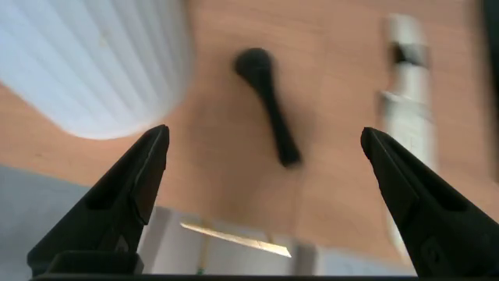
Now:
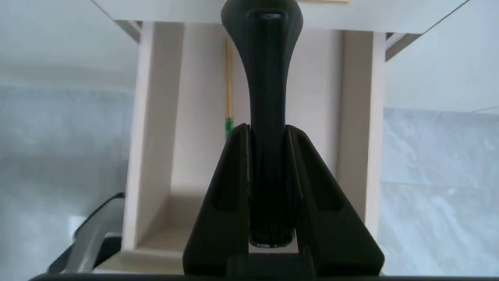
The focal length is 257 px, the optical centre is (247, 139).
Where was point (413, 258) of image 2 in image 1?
out of view
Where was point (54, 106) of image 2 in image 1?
[46, 197]
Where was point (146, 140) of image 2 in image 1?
out of view
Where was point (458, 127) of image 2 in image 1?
out of view
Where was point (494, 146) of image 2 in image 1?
out of view
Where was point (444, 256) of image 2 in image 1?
out of view
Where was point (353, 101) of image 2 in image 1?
out of view
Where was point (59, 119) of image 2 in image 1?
[45, 210]
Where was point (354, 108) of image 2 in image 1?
out of view
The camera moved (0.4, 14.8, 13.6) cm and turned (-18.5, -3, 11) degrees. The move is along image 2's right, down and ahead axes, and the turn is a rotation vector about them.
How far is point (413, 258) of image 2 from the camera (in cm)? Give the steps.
In image 1: out of view, so can't triangulate
Estimated depth ≈ 83.9 cm
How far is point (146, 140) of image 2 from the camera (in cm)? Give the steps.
In image 1: out of view, so can't triangulate
Estimated depth ≈ 39.6 cm
